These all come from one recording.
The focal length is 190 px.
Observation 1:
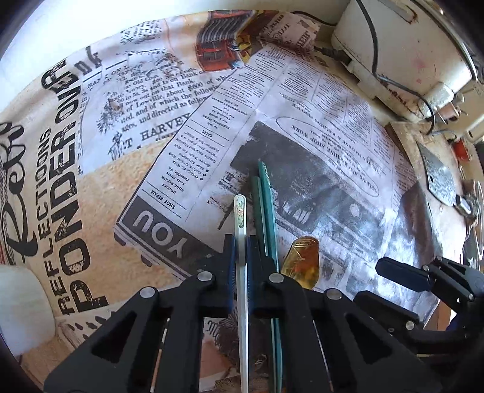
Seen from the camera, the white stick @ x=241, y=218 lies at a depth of 5 inches.
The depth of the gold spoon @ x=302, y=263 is 5 inches.
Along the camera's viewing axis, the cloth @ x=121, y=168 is 5 inches out.
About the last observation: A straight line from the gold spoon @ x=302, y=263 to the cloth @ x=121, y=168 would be 6 inches long.
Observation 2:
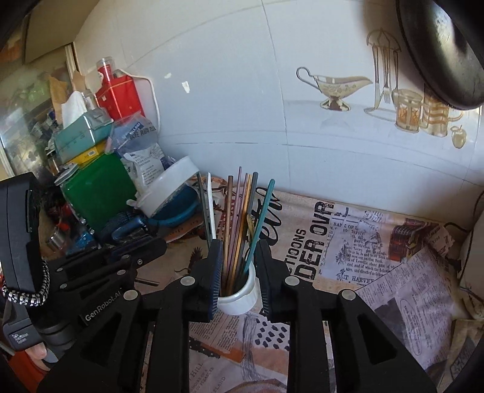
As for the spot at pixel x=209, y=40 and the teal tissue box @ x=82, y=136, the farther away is the teal tissue box @ x=82, y=136.
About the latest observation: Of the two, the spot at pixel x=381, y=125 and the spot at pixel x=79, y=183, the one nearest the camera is the spot at pixel x=381, y=125.
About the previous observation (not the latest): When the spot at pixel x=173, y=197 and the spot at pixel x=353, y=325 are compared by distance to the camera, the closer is the spot at pixel x=353, y=325.
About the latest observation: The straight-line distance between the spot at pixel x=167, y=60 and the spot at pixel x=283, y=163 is 15 inches.
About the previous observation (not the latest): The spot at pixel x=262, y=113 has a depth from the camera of 6 inches.
